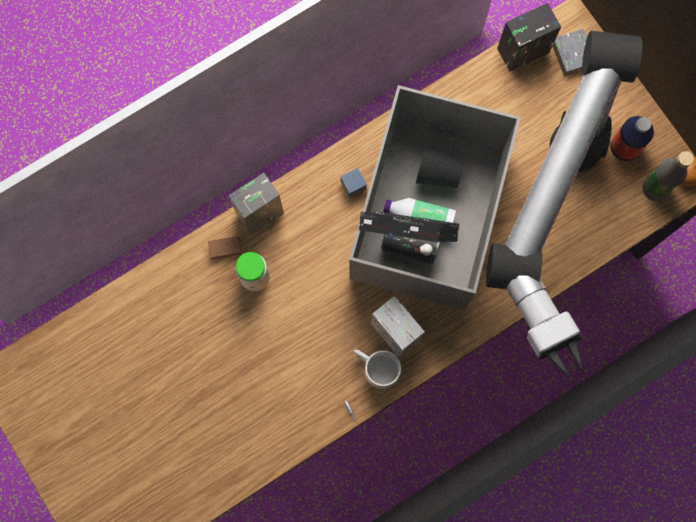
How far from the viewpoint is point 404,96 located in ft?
7.684

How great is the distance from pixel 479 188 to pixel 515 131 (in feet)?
0.757

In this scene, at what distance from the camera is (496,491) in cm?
310.3

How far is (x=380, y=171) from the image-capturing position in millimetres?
2437

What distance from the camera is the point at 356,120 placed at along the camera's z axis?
331.6 centimetres

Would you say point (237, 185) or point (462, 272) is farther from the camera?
point (237, 185)

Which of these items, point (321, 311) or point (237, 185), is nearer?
point (321, 311)

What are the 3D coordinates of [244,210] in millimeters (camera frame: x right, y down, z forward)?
(-213, -103, 2313)

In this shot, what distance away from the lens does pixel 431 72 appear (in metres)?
3.345

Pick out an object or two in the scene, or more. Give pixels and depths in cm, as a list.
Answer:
- box [528,36]: 240.2 cm

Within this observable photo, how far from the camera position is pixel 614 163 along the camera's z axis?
2503 mm

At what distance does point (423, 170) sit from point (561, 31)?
0.488 meters

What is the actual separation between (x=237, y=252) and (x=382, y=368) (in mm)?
403

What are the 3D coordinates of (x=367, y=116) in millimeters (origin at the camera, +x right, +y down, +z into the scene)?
(58, -429, 3318)

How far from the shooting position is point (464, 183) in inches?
98.08

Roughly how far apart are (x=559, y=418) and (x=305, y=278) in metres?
0.631

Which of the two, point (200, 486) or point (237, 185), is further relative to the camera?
point (237, 185)

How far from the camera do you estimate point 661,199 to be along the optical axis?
2.479 m
